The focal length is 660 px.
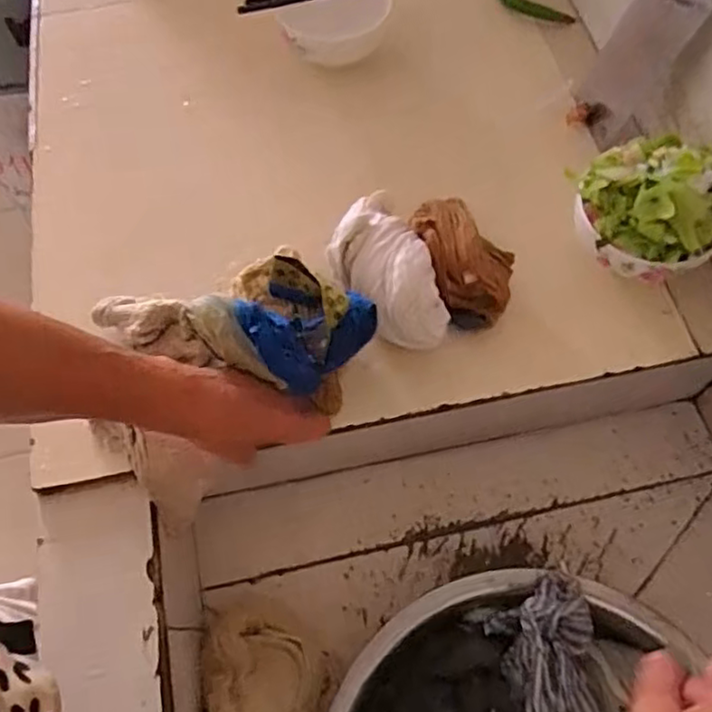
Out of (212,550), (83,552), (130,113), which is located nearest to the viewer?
(83,552)

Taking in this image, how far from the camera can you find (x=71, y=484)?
56.6 centimetres

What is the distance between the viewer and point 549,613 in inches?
21.27

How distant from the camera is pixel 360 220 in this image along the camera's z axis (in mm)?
569

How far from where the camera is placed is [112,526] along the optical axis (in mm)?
561

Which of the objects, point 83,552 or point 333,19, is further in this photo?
point 333,19

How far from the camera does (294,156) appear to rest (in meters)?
0.80

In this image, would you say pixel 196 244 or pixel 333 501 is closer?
pixel 333 501

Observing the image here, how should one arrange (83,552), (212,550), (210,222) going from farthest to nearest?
1. (210,222)
2. (212,550)
3. (83,552)

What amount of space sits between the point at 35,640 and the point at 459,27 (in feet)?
2.39

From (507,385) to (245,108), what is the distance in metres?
0.44

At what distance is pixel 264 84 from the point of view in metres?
0.74

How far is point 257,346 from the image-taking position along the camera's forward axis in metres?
0.51

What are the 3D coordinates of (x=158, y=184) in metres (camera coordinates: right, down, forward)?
(-0.242, -0.211, 0.791)

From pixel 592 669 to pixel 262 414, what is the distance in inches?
13.65

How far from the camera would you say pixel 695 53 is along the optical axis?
0.59 meters

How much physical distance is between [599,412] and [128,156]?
1.984ft

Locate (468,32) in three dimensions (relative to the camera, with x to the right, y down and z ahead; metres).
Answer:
(0.128, -0.373, 0.738)

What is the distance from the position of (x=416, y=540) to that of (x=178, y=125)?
1.757 feet

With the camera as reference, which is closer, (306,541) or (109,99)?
(306,541)

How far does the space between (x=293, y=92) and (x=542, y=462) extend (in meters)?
0.49

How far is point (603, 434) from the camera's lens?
70.3 cm

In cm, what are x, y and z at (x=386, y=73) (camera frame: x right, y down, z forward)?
(3.5, -32.6, 74.2)
